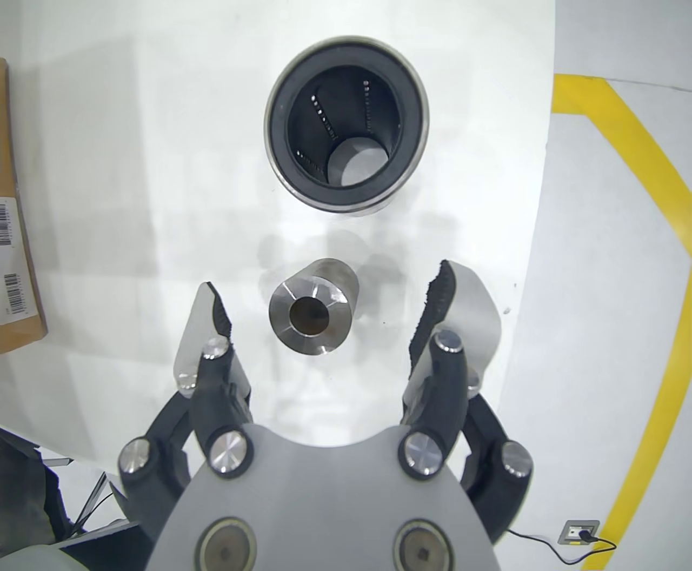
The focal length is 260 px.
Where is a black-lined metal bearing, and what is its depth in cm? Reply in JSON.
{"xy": [348, 127], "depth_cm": 12.2}
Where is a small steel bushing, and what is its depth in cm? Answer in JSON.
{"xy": [313, 317], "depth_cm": 11.2}
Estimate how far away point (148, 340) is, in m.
0.195
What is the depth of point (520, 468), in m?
0.063
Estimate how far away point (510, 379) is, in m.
0.758
